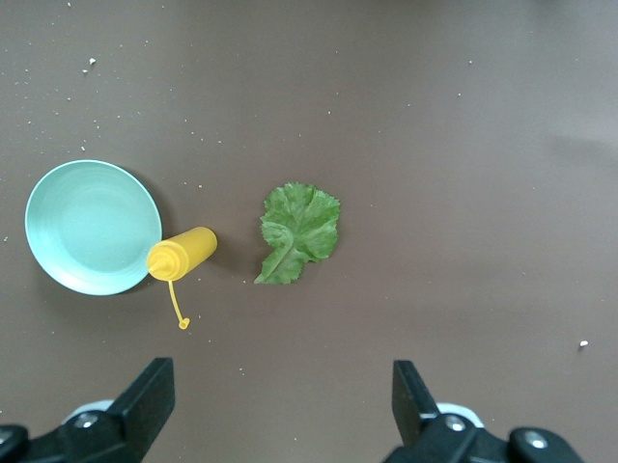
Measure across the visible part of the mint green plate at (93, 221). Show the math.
Real span ≈ 19.5 cm
Edge pixels: (68, 286), (116, 166)
Span in the image = √((116 − 68)² + (286 − 166)²) = 129 px
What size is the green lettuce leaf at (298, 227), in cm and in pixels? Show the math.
Real span ≈ 14.3 cm
Edge pixels: (294, 279), (303, 184)
Span in the image = √((303 − 294)² + (279 − 184)²) = 95 px
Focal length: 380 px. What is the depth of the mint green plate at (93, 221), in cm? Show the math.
Depth = focal length × real span ÷ span in the image = 380 × 19.5 ÷ 129 = 57.4 cm
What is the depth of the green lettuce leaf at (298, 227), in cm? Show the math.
Depth = focal length × real span ÷ span in the image = 380 × 14.3 ÷ 95 = 57.2 cm
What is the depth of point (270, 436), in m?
0.615
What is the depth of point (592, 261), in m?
0.564
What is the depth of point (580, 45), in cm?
51.6
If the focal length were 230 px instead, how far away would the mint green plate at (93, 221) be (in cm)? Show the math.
Depth = focal length × real span ÷ span in the image = 230 × 19.5 ÷ 129 = 34.8 cm
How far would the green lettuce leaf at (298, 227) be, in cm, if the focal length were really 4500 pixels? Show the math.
Depth = focal length × real span ÷ span in the image = 4500 × 14.3 ÷ 95 = 677.4 cm
